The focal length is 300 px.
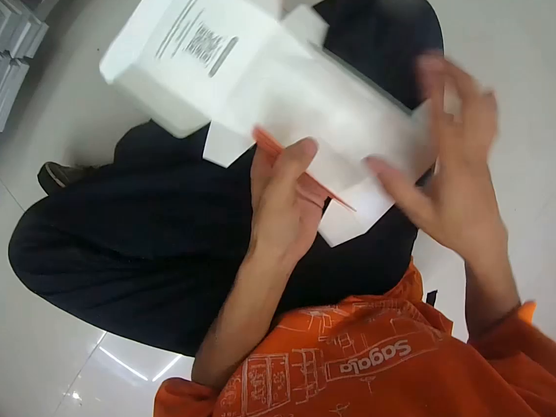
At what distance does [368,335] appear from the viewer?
28.8 centimetres

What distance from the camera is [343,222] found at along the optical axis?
0.942 feet

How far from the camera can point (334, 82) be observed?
240 mm

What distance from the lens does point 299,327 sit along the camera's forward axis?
32.0 centimetres

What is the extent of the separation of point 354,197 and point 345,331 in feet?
0.495

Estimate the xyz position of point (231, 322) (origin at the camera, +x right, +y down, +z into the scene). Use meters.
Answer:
(-0.048, 0.112, 0.281)

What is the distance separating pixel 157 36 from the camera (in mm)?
243

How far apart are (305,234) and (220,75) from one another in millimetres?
166

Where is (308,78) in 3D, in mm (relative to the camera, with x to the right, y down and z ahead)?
(25, -111, 241)

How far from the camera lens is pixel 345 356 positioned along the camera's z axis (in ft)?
0.940

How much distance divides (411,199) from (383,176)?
2.7 cm

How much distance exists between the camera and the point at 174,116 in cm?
25.9

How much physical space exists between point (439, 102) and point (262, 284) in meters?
0.211

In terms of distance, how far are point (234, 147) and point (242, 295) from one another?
0.136 meters

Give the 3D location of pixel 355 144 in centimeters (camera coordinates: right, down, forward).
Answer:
(6.9, -5.7, 26.0)

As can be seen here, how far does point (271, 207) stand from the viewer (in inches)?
9.07

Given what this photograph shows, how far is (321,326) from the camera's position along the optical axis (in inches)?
12.77
